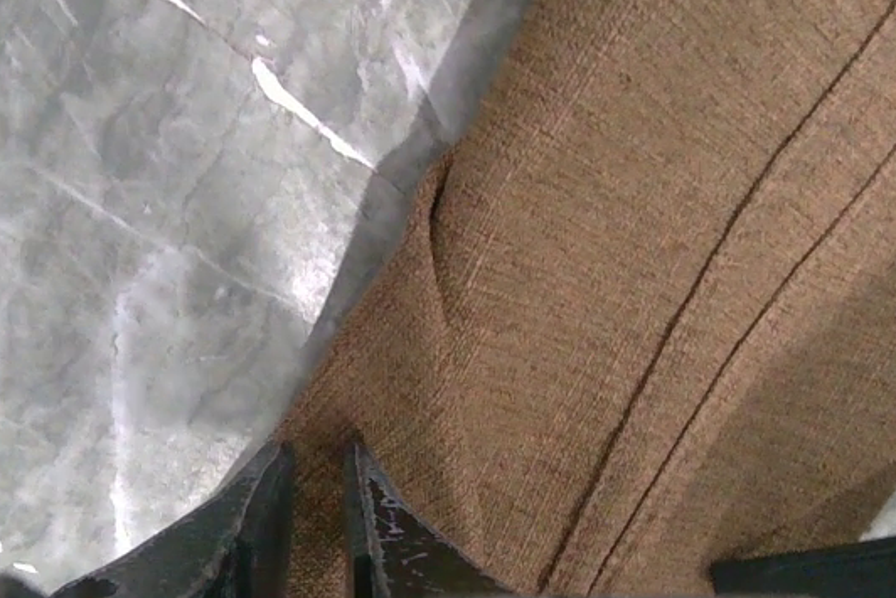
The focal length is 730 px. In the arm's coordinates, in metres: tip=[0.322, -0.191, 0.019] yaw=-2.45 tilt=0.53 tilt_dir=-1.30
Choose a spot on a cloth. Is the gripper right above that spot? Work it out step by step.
Cloth: pixel (672, 331)
Going straight down, the gripper lands at: (316, 452)
Gap right in the image ≈ 0.081 m
Gap up in the image ≈ 0.020 m
Image right, in the arm's axes = (cos(yaw), sin(yaw)) = (cos(-2.45), sin(-2.45)) = (-0.770, -0.638)
Image up, in the arm's axes = (-sin(yaw), cos(yaw)) = (0.638, -0.770)
Move = gap right × image right + gap up × image up = 0.081 × (-0.770, -0.638) + 0.020 × (0.638, -0.770) = (-0.050, -0.067) m
Goal = tip + move = (0.322, -0.191) + (-0.050, -0.067) = (0.272, -0.258) m
Distance to move = √((-0.050)² + (-0.067)²) = 0.084 m
Lined up (within 0.02 m)? 0.084 ≥ 0.02, so no
